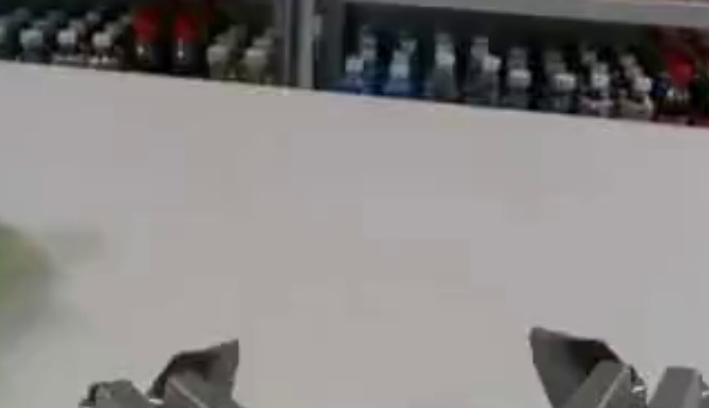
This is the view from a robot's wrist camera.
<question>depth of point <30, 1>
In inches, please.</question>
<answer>61.4 inches</answer>
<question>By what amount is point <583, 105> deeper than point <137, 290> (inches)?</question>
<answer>37.7 inches</answer>
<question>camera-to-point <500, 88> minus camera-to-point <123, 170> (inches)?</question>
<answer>33.9 inches</answer>
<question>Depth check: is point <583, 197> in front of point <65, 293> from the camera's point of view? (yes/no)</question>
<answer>no</answer>
